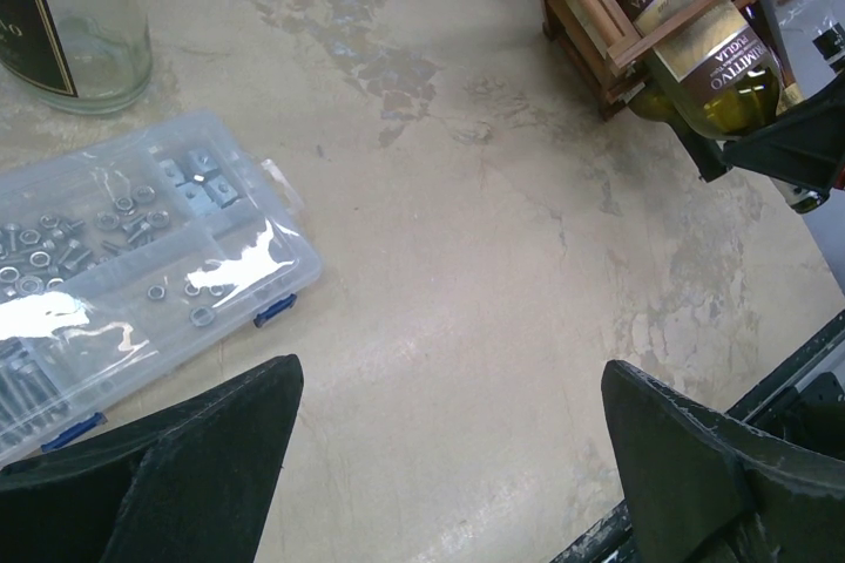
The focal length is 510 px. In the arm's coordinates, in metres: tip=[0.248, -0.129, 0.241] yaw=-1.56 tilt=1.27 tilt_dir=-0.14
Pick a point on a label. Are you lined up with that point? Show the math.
Label: at (716, 49)
Going straight down, the gripper lands at: (316, 437)
Offset right in the image: about 0.224 m
Offset up in the image: about 0.270 m
Image right, in the arm's axes = (cos(yaw), sin(yaw)) = (cos(-1.56), sin(-1.56)) = (0.011, -1.000)
Image up, in the arm's axes = (-sin(yaw), cos(yaw)) = (1.000, 0.011)
Move = offset right * image right + offset up * image up = 0.224 * (0.011, -1.000) + 0.270 * (1.000, 0.011) = (0.272, -0.221) m
Goal = tip + move = (0.248, -0.129) + (0.272, -0.221) = (0.520, -0.350) m
Distance to move = sqrt(0.272^2 + (-0.221)^2) = 0.350 m
Lined up (within 0.02 m)? 0.350 >= 0.02, so no
